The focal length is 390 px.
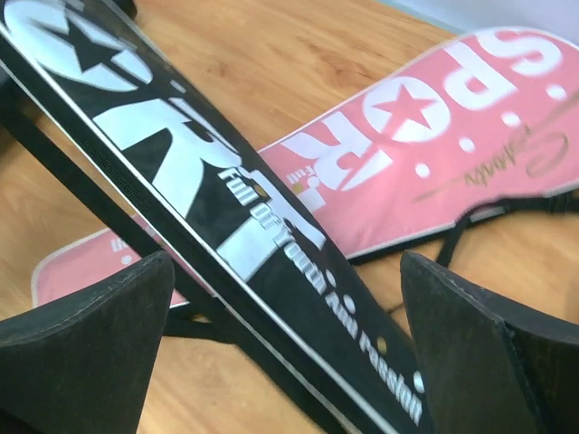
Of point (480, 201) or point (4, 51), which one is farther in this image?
point (480, 201)

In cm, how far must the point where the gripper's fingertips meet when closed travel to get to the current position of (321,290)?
13.0

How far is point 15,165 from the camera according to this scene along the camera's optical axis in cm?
47.7

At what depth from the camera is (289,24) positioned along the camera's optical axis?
0.57 m

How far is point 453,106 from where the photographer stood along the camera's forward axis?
45.1 cm

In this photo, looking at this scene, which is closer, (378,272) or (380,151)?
(378,272)

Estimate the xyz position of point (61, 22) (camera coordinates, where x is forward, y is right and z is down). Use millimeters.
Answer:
(273, -163, -139)

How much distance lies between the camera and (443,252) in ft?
1.27

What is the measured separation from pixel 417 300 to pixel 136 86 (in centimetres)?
26.5

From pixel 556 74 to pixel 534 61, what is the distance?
3.1 cm

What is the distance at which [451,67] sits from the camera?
47.9 cm

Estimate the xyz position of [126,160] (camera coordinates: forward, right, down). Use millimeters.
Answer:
(230, -97, -34)

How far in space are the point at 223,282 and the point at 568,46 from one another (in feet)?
1.74

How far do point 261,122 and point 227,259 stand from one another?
0.975ft

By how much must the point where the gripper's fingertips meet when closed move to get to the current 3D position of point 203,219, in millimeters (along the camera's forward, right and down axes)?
(90, -46, -16)

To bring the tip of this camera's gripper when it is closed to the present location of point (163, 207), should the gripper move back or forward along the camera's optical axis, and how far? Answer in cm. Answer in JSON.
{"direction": "forward", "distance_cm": 7.9}

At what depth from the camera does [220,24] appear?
0.57m

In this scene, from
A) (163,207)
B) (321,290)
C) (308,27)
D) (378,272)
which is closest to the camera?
(378,272)

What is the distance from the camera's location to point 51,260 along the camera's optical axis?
39.0cm

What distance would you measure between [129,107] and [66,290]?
212mm

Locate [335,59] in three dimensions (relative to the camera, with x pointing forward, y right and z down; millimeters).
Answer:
(532, 63, -217)

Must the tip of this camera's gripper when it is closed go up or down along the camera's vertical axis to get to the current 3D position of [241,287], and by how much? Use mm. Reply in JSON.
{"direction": "down", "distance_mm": 24}

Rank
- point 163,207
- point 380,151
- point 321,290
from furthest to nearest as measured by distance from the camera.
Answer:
1. point 380,151
2. point 321,290
3. point 163,207

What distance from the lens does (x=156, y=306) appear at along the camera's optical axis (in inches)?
3.64

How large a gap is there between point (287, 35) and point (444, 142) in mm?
281

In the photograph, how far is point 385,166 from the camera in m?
0.42

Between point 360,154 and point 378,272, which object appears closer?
point 378,272
